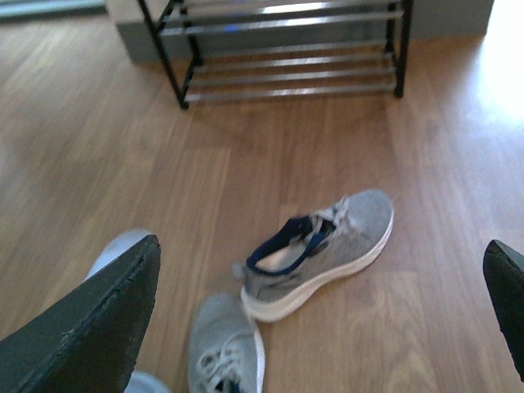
The width across the sneaker seen at x=328, y=245 works out to 10 cm.
The longest side of the sneaker seen at x=328, y=245 is approximately 26 cm.
